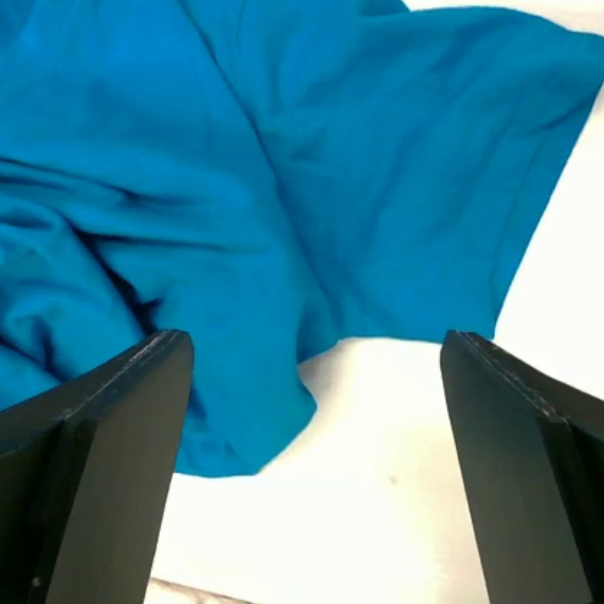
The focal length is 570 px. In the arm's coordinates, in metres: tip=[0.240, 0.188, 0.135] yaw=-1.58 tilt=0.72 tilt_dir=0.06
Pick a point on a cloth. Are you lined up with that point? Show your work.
Cloth: pixel (135, 128)
Spot straight below the gripper: (334, 267)
Error right in the image ≈ -0.091 m
Error up in the image ≈ 0.068 m
Image right, in the arm's axes = (cos(yaw), sin(yaw)) = (cos(-1.58), sin(-1.58)) = (-0.009, -1.000)
Image up, in the arm's axes = (-sin(yaw), cos(yaw)) = (1.000, -0.009)
Move = error right × image right + error up × image up = -0.091 × (-0.009, -1.000) + 0.068 × (1.000, -0.009) = (0.069, 0.090) m
Target = tip + move = (0.240, 0.188) + (0.069, 0.090) = (0.309, 0.278) m
Distance to move = √(0.069² + 0.090²) = 0.113 m
Lined up (within 0.02 m)? 0.113 ≥ 0.02, so no
